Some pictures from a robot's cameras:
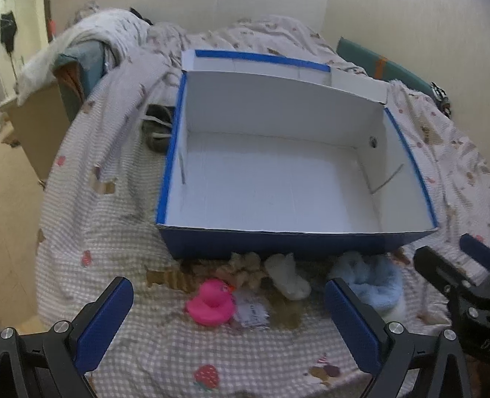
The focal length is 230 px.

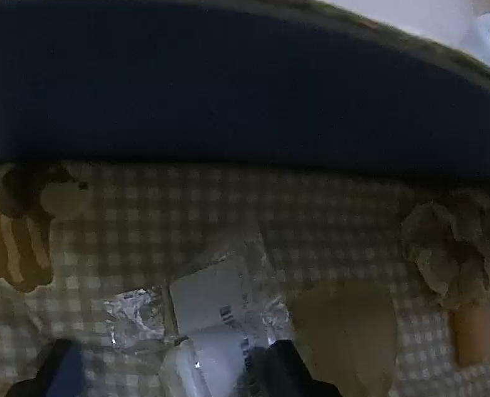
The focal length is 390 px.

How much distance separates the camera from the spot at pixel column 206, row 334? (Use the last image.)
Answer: 0.11 metres
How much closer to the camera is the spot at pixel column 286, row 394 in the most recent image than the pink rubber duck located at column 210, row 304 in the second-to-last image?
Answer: 0.11 metres
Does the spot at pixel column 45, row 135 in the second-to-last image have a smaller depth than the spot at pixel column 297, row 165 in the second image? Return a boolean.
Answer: False
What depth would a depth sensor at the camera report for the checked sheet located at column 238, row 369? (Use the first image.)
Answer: 0.16 metres
